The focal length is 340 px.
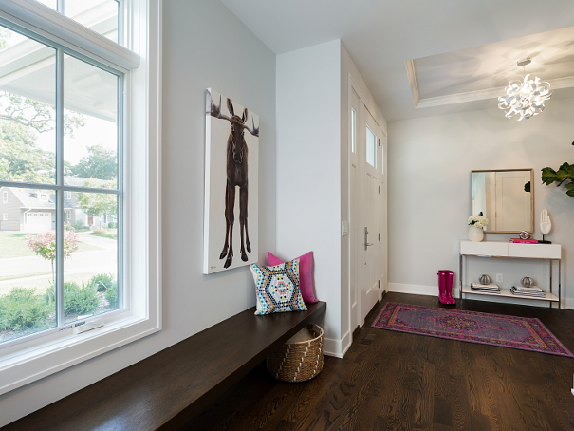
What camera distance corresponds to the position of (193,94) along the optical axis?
1.96m

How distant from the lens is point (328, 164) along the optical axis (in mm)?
2666

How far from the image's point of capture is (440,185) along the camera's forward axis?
187 inches

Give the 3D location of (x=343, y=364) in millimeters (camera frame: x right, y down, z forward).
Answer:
(424, 1112, 2542)

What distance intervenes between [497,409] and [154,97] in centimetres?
256

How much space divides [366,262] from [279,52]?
2237mm

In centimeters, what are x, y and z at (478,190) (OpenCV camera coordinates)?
(252, -33, 451)

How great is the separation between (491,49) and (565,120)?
5.88ft

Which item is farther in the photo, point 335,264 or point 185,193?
point 335,264

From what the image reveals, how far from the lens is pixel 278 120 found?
2884 millimetres

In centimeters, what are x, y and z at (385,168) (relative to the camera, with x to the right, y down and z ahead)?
(139, -66, 482)

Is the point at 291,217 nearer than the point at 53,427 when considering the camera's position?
No

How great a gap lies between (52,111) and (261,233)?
162 cm

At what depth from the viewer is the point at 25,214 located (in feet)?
4.10

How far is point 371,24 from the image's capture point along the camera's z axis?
247cm

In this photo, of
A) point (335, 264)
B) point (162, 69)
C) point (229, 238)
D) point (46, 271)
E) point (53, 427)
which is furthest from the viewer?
point (335, 264)

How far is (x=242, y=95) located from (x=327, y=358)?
82.5 inches

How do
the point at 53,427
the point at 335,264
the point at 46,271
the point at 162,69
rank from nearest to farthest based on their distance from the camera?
the point at 53,427, the point at 46,271, the point at 162,69, the point at 335,264

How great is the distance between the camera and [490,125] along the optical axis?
4.48 metres

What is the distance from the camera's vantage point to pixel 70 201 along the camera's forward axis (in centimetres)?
141

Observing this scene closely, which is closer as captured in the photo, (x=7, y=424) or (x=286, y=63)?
(x=7, y=424)

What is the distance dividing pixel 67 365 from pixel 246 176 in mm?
1530

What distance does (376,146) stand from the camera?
4113mm
